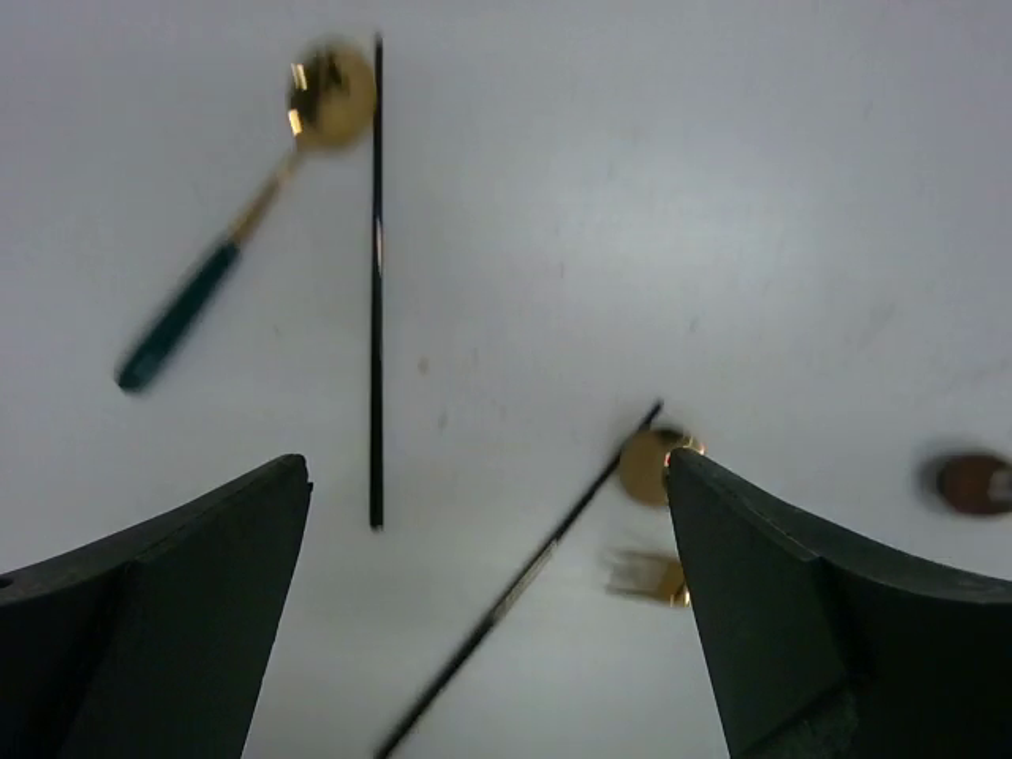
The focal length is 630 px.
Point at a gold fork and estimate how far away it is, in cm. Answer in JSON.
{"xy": [641, 577], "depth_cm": 30.5}
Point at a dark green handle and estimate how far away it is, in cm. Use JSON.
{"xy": [237, 237], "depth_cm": 28.5}
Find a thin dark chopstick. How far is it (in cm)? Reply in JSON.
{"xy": [377, 285], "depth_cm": 28.9}
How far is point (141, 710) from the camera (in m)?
0.081
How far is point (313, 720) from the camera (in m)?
0.307
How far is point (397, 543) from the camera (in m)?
0.300
